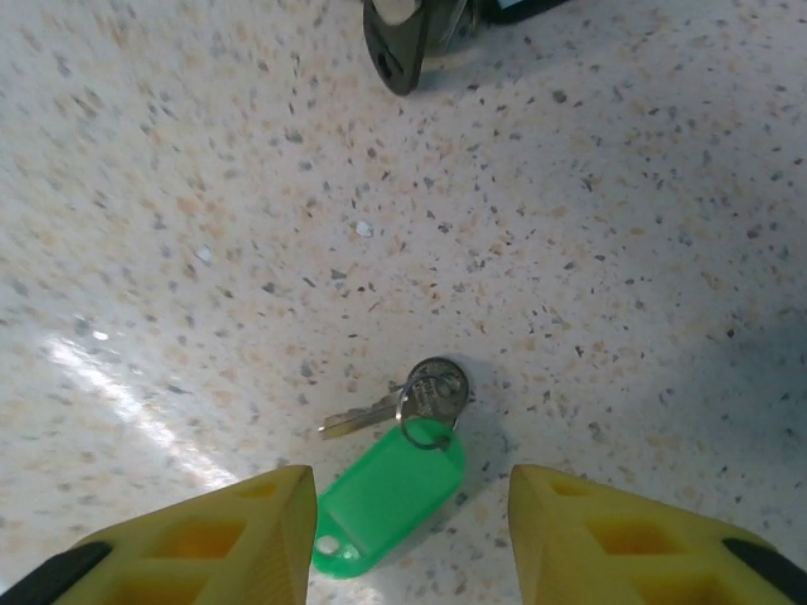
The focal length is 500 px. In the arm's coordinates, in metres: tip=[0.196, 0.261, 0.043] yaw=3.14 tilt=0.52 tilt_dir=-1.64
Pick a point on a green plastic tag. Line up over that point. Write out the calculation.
Green plastic tag: at (399, 482)
Where the gripper would land: (407, 455)
Error right in the image ~ -0.003 m
Error up in the image ~ -0.007 m
Image right, in the arm's axes = (cos(yaw), sin(yaw)) = (cos(3.14), sin(3.14)) = (-1.000, 0.002)
Image up, in the arm's axes = (-sin(yaw), cos(yaw)) = (-0.002, -1.000)
Move = error right * image right + error up * image up = -0.003 * (-1.000, 0.002) + (-0.007) * (-0.002, -1.000) = (0.003, 0.007) m
Target = tip + move = (0.196, 0.261) + (0.003, 0.007) = (0.199, 0.268) m
Length of the move = sqrt(0.003**2 + 0.007**2) = 0.008 m
Lined up to begin with (within 0.02 m)? 0.008 < 0.02, so yes
